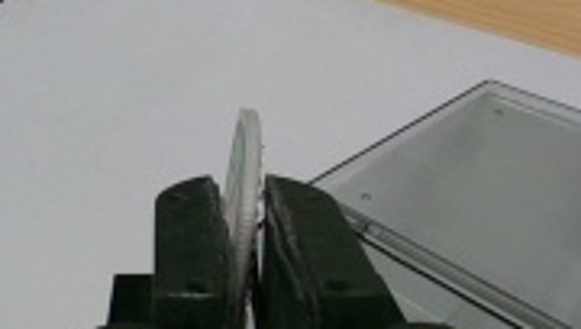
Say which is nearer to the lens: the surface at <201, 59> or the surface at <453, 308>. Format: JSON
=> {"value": "surface at <453, 308>"}
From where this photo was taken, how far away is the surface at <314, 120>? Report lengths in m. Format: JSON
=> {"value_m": 0.336}
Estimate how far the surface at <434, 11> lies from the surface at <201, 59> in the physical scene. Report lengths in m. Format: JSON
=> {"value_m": 0.134}
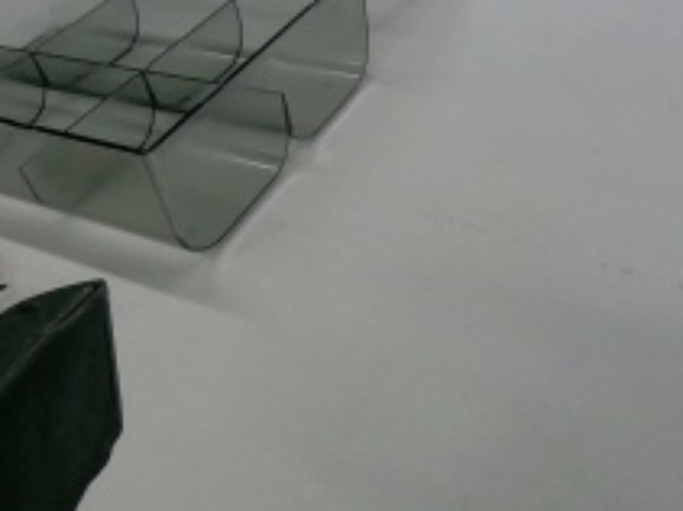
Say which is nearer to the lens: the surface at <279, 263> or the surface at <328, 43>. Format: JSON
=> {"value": "surface at <279, 263>"}
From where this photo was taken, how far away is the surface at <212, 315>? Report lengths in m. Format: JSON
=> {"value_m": 0.200}
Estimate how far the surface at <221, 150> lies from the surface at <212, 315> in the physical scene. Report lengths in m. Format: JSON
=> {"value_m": 0.049}
